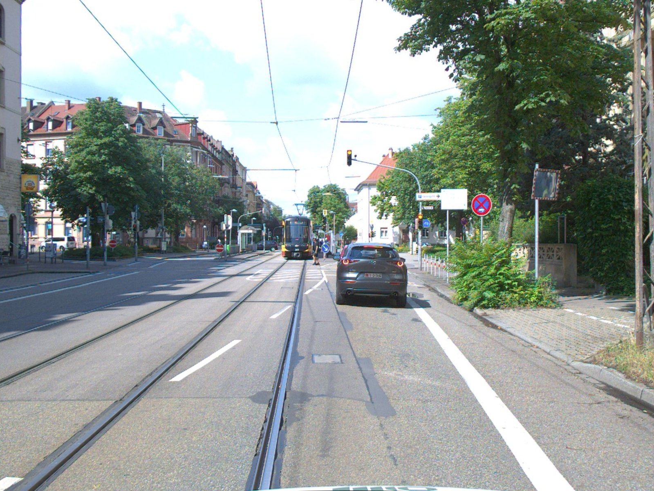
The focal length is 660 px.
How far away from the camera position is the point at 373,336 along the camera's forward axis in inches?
436

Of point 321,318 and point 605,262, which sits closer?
point 321,318

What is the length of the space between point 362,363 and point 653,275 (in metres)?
4.01

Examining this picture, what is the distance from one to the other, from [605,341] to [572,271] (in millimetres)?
12002

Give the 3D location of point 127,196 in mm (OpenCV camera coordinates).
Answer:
(-17442, -4094, 58287)

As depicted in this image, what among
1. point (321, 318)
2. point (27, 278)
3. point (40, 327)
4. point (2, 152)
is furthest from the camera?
point (2, 152)

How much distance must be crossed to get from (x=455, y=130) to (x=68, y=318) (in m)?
35.3

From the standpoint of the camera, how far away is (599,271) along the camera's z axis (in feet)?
61.1

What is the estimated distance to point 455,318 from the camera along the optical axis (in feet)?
47.7

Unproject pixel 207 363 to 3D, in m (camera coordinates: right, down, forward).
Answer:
(-1.51, 1.42, 8.42)

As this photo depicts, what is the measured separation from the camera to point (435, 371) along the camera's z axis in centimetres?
812

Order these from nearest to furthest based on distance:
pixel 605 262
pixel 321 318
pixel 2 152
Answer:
pixel 321 318, pixel 605 262, pixel 2 152

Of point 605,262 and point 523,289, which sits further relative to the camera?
point 605,262

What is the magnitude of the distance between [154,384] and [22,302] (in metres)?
12.5

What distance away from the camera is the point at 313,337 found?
1072 centimetres

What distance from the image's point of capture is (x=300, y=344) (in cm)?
1009

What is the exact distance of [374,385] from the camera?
715cm

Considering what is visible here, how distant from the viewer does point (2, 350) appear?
955 cm

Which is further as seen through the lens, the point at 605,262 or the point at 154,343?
the point at 605,262

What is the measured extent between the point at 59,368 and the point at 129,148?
182 ft

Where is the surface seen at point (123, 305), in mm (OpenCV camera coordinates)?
(-4937, 1383, 16225)

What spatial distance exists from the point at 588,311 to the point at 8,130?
3529 centimetres

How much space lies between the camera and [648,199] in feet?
28.3
